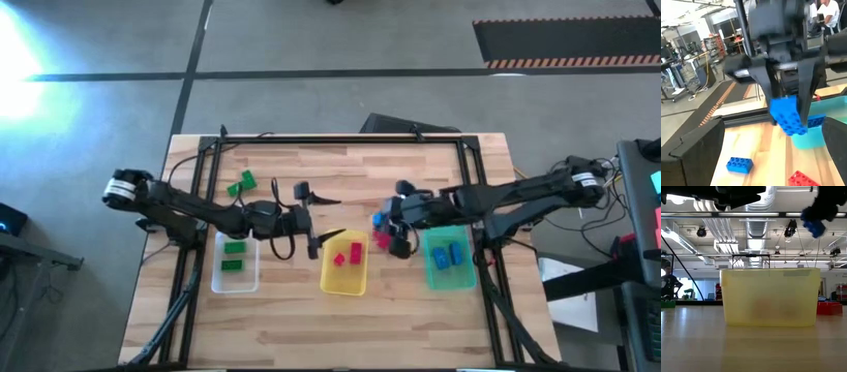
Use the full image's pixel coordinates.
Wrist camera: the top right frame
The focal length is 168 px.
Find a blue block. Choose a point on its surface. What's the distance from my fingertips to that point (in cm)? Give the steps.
Where the fingertips would meet: pixel (774, 123), depth ≈ 11.0 cm
Blue block: pixel (738, 165), depth ≈ 42.3 cm
Forward = object depth − fingertip depth = 42.3 − 11.0 = 31.3 cm
Right of the fingertips ≈ -6.2 cm
Down from the fingertips ≈ 16.0 cm
Distance = √(forward² + right² + down²) = √(31.3² + (-6.2)² + 16.0²) = 35.7 cm
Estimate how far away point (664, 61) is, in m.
3.872
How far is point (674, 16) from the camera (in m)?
4.488
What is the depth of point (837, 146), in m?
0.090
